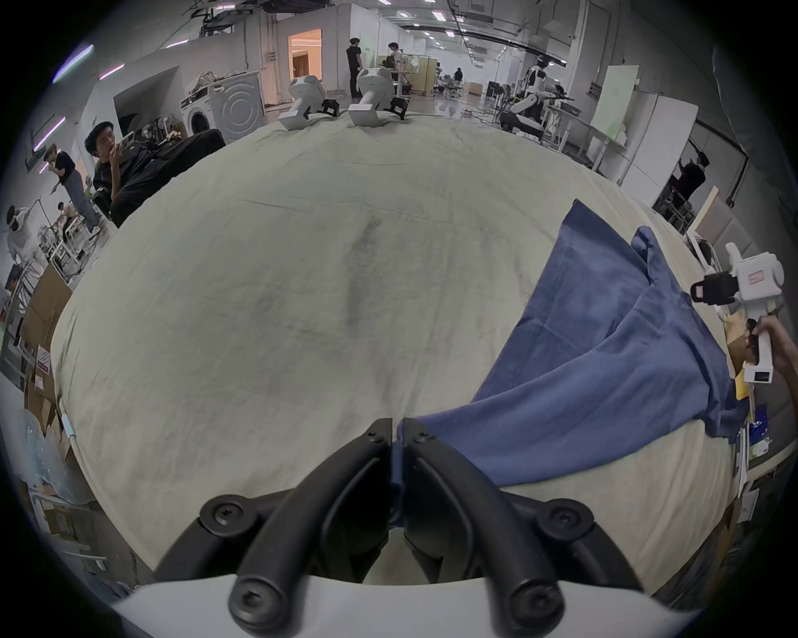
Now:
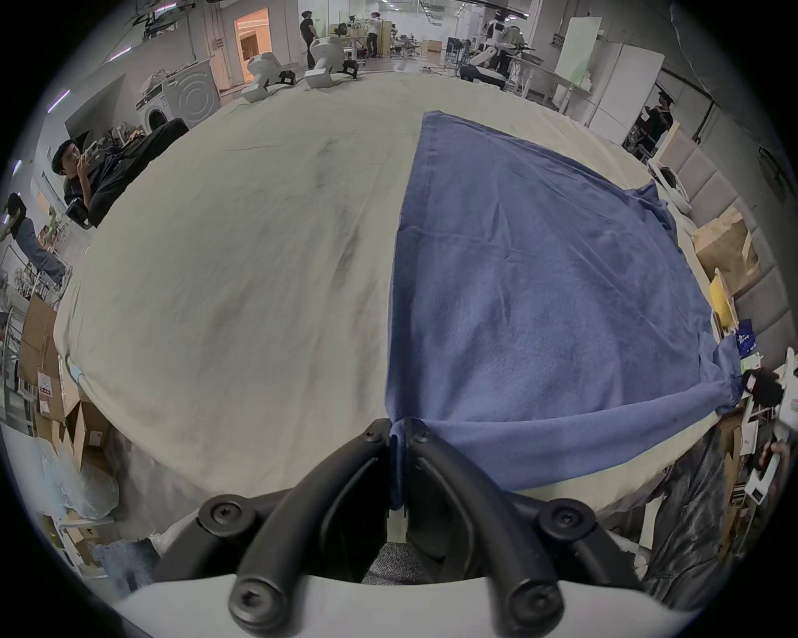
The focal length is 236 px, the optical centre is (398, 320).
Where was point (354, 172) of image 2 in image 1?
[403, 296]
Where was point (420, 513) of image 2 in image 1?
on the gripper
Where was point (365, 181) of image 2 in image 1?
[418, 320]
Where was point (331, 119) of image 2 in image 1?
[374, 178]
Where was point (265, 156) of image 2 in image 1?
[284, 228]
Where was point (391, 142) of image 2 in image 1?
[452, 238]
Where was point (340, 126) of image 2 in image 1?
[385, 194]
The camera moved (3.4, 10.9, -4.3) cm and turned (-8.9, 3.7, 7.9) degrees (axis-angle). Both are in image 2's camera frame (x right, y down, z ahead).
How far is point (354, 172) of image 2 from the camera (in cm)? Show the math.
Match in image 1: (403, 296)
Lens distortion: too large to triangulate
Estimated depth ≈ 20.8 cm
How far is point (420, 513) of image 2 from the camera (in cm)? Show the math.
Match in image 1: it moves with the camera, so can't triangulate
Estimated depth ≈ 7.4 cm
